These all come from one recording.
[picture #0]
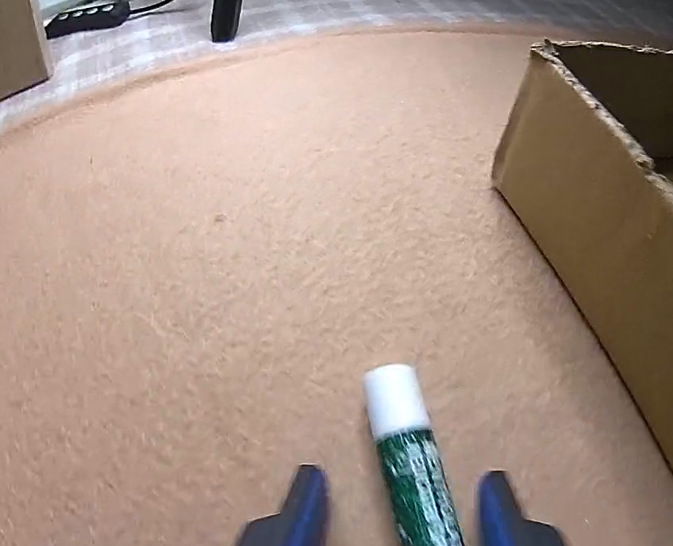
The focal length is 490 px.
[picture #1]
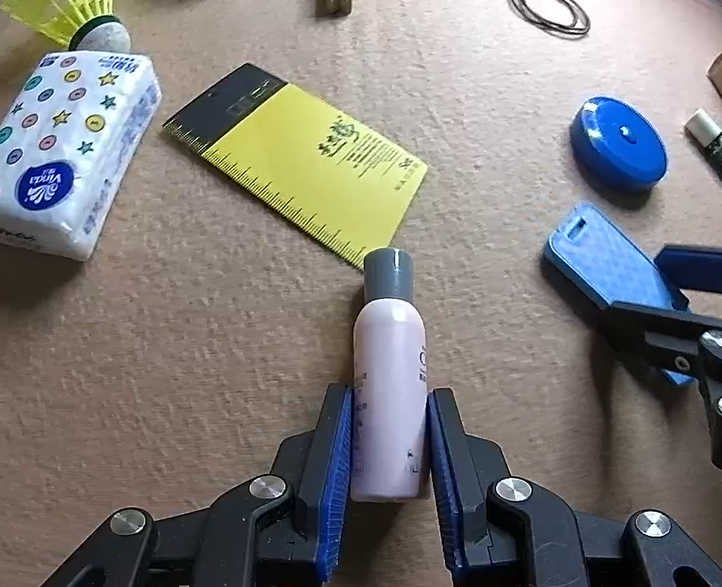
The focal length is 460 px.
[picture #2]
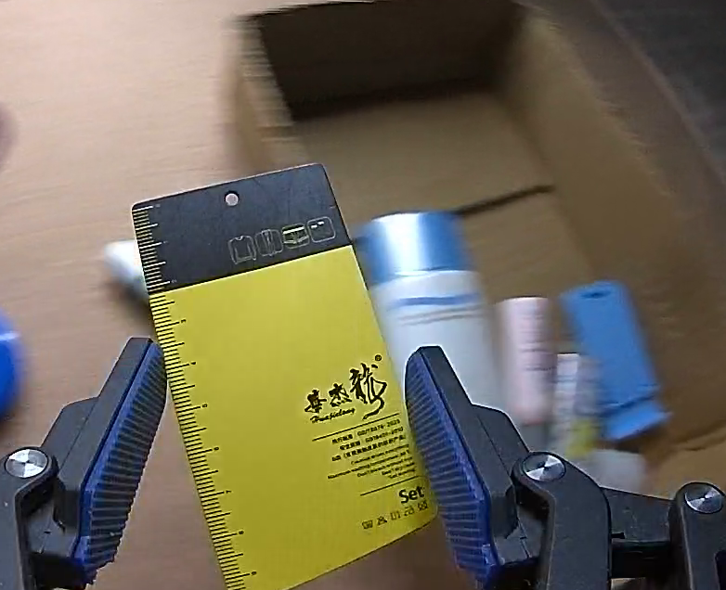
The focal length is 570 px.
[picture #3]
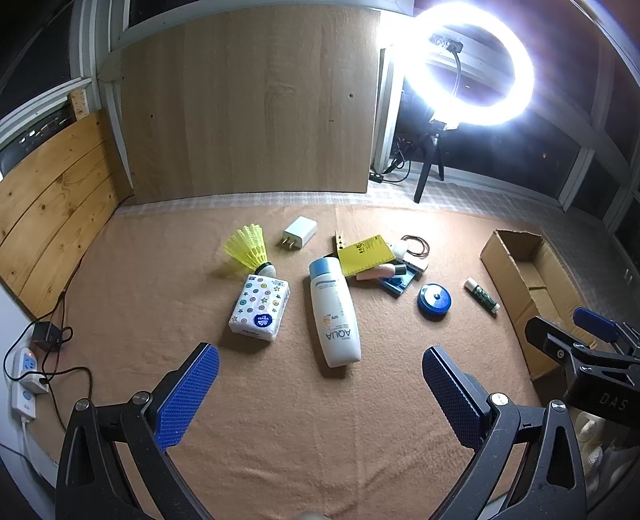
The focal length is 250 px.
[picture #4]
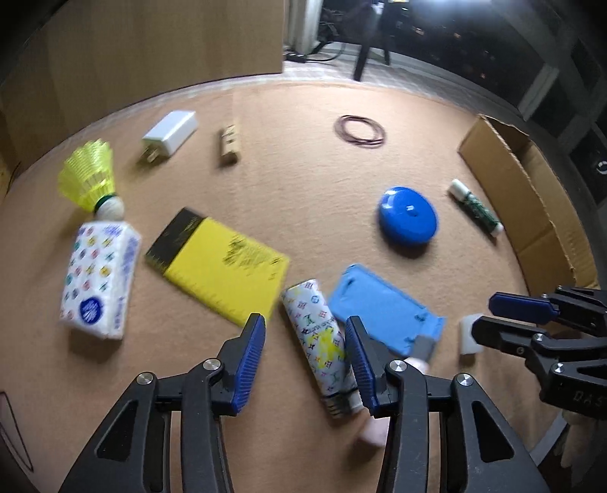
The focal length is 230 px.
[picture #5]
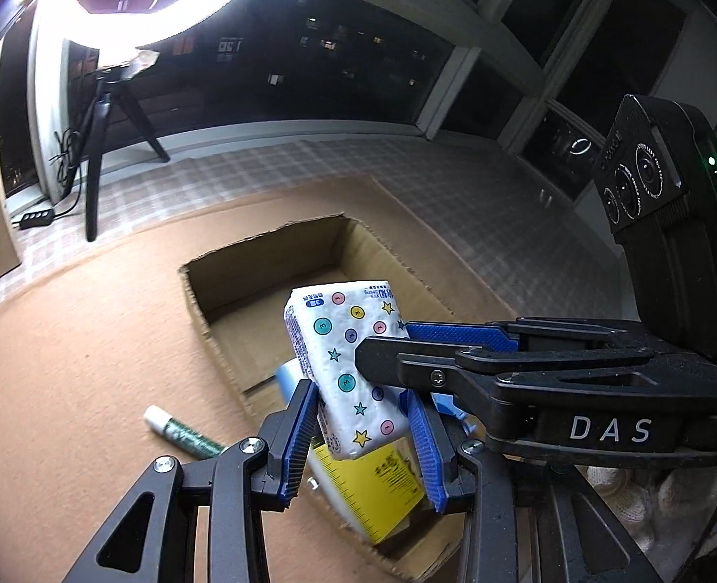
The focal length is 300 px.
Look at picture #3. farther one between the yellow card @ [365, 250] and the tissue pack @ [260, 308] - The yellow card
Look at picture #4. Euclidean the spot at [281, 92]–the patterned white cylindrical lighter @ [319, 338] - 275 mm
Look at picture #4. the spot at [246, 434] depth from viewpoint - 104 mm
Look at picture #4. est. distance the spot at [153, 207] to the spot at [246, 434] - 174 mm
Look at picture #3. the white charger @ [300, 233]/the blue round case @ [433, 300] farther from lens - The white charger
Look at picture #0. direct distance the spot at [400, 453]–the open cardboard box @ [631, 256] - 86 mm
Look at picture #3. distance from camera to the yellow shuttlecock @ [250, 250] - 323 mm
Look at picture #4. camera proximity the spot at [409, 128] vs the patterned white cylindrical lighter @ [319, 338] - The patterned white cylindrical lighter @ [319, 338]
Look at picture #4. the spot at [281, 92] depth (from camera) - 233 mm
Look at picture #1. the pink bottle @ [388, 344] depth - 118 mm
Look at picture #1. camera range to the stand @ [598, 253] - 156 mm
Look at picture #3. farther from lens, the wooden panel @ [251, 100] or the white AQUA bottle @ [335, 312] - The wooden panel
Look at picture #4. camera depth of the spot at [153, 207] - 155 mm
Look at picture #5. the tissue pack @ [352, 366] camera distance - 121 mm
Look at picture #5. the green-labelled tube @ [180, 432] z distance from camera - 161 mm
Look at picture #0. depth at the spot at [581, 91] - 124 mm
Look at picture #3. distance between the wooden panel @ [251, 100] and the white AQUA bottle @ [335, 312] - 409 mm
